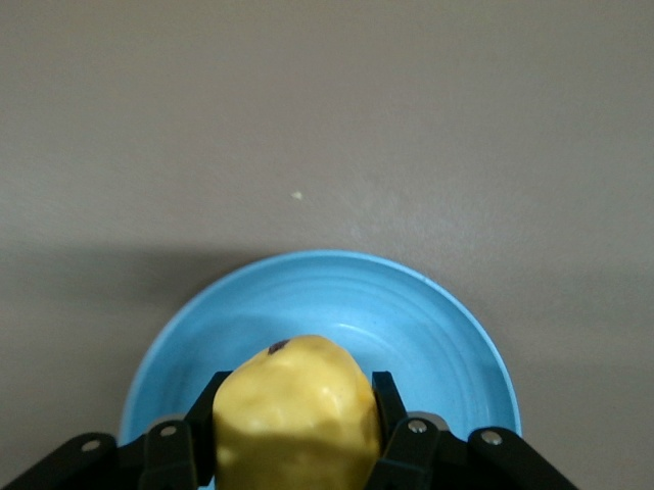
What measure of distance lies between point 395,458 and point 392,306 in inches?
4.45

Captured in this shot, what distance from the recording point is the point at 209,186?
0.212 metres

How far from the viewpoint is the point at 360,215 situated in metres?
0.217

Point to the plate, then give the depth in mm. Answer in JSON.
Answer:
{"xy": [337, 296], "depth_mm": 204}

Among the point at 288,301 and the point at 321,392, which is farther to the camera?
the point at 288,301

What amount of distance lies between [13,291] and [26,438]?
0.076m

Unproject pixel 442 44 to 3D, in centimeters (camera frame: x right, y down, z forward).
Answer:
(6.4, -11.5, 22.2)

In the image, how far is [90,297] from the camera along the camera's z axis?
0.679 feet

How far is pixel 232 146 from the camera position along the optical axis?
21.4cm

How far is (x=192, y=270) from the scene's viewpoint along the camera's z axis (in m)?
0.211

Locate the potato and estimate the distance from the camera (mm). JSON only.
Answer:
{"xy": [294, 409], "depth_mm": 125}

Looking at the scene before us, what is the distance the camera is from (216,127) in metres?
0.213

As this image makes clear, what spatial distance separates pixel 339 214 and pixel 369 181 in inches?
0.98

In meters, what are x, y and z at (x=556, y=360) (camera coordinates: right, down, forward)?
(0.128, 0.064, 0.221)

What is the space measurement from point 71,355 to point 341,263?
0.150 meters

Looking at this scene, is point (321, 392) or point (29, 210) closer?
point (321, 392)

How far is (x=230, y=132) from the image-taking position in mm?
214

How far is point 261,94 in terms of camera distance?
21.5 cm
